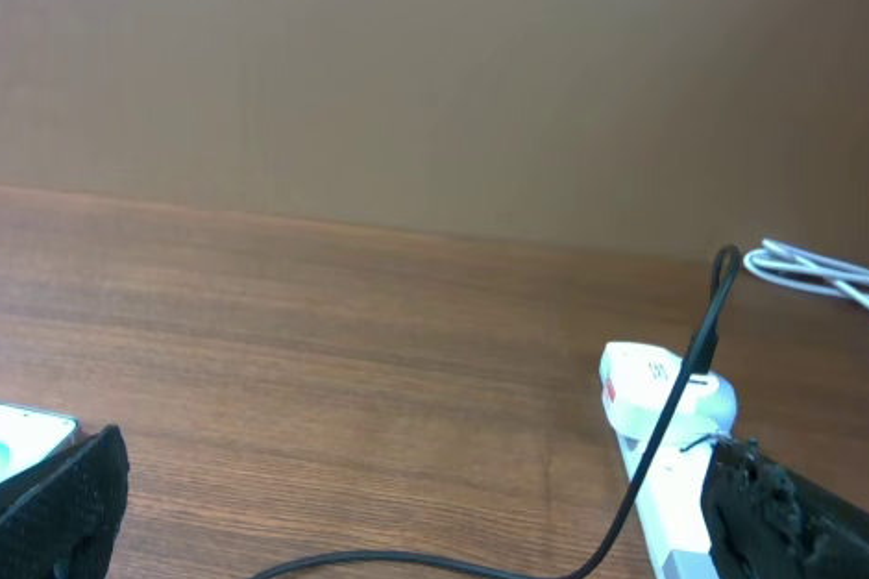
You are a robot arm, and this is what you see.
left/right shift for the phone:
22.6 centimeters left.
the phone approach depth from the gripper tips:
17.7 centimeters.
